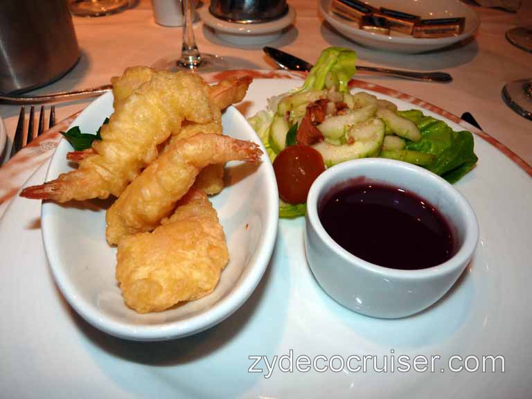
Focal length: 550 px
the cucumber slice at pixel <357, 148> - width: 17 mm.
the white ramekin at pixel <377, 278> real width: 74 mm.
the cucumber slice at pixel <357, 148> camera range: 314 mm.
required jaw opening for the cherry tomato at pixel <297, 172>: 24 mm.
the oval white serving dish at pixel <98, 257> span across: 108 mm.
